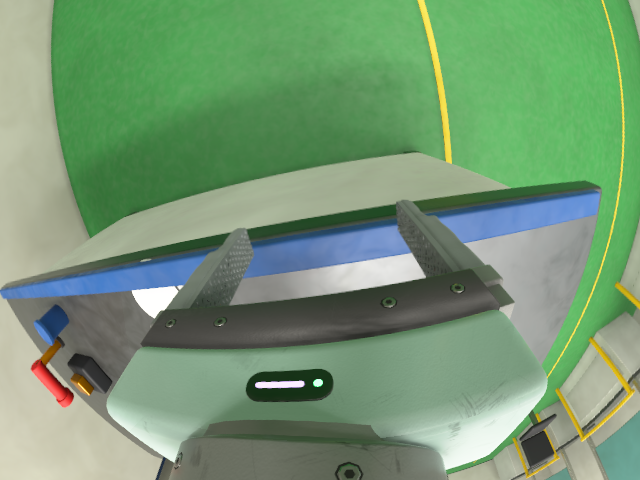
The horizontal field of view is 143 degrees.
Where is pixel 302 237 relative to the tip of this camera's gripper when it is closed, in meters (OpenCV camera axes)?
(-0.018, 0.006, 0.055)

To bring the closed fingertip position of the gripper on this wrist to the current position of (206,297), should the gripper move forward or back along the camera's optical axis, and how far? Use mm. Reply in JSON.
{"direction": "back", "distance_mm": 68}

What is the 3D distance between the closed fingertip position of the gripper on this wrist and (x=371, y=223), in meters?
0.072

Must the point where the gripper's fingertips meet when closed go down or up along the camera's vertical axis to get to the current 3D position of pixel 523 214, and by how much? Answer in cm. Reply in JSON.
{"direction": "up", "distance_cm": 2.0}

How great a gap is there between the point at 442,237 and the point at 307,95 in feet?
3.295

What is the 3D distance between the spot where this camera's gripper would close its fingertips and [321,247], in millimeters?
57

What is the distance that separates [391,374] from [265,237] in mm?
229

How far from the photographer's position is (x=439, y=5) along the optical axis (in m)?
0.701

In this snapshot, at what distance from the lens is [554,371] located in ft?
6.083

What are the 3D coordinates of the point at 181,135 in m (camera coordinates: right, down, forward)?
(-0.633, -0.478, 0.989)

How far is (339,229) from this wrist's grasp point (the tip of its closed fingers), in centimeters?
5.8

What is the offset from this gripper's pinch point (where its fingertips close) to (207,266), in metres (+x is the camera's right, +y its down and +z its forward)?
(-0.064, 0.023, -0.051)

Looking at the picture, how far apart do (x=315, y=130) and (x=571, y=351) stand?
11.316 ft

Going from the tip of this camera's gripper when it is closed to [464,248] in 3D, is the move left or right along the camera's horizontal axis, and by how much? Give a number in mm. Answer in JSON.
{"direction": "right", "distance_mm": 62}

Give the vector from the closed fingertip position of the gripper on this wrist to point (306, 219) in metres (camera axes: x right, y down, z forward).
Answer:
(-0.016, -0.015, 0.098)

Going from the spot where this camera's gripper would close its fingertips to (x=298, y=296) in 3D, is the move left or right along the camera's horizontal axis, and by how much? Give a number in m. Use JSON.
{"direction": "left", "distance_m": 0.026}

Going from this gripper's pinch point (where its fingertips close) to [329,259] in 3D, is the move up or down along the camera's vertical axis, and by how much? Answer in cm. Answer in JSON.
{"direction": "down", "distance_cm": 2.7}

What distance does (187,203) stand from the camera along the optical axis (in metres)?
0.876

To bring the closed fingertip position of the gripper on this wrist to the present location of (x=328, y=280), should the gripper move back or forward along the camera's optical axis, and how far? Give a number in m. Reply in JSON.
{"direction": "forward", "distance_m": 0.092}

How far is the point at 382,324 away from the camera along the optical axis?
6.0cm
